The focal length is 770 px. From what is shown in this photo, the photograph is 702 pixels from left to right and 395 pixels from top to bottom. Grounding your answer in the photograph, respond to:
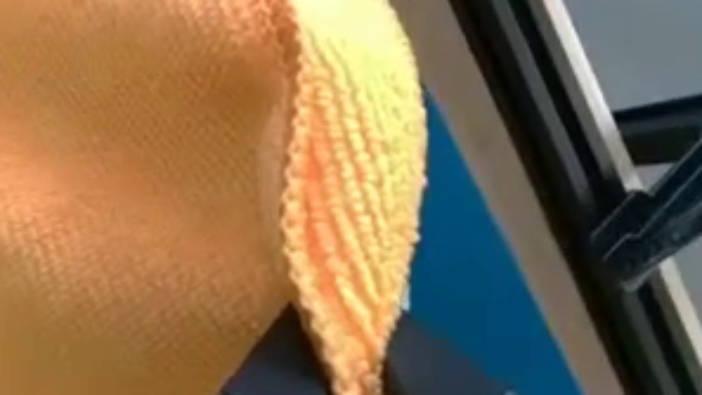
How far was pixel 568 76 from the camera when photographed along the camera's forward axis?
0.274m

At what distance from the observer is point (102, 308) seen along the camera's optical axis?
0.124 meters

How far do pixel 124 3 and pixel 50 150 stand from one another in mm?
29

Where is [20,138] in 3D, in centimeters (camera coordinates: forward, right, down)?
(13.2, -6.0, -1.1)

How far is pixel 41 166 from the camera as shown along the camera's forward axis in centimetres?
13.1

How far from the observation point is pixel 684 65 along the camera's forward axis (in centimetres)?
142.5

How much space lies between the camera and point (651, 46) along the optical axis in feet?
4.571

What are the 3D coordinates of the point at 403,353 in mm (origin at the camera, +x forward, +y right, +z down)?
(86, 5, 17)

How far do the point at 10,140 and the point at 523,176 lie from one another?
0.610ft

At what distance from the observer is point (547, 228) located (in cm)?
27.7

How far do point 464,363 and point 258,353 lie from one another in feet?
0.073

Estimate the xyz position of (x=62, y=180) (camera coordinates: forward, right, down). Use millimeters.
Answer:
(130, -51, -3)

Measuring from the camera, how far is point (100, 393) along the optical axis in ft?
0.410

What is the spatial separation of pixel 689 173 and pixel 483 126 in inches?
2.86

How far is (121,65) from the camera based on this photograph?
13.1 cm

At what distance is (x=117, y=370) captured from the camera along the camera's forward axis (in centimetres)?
12.5

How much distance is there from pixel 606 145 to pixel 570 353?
0.242 feet

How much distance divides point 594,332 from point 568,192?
0.170ft
